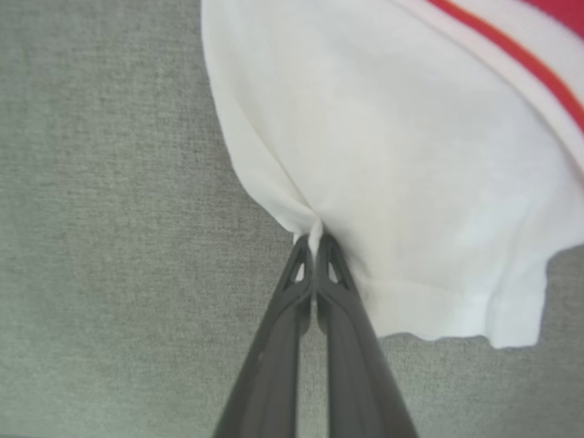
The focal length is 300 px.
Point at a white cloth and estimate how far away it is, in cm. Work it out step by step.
Location: (390, 147)
Edge pixels: (299, 234), (483, 65)
Size in the image = √((483 - 299)² + (234 - 65)²) = 250 px
Real size ≈ 6.7 cm
Depth = focal length · real size / size in the image = 300 · 6.7 / 250 = 8.0 cm
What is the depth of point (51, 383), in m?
0.112
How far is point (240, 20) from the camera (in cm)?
7.7
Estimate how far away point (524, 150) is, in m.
0.080
